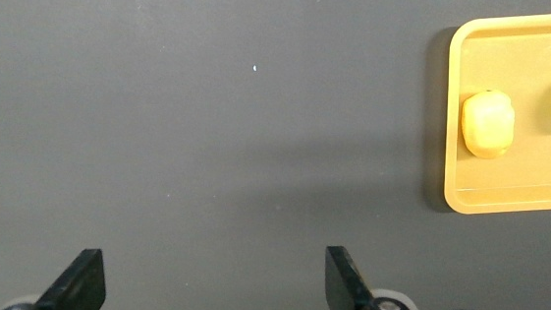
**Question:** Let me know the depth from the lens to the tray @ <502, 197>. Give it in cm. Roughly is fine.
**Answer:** 53

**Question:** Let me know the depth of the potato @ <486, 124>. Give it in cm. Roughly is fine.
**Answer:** 48

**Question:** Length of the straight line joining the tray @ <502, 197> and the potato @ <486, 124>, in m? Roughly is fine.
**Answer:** 0.13

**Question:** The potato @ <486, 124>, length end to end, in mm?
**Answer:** 89

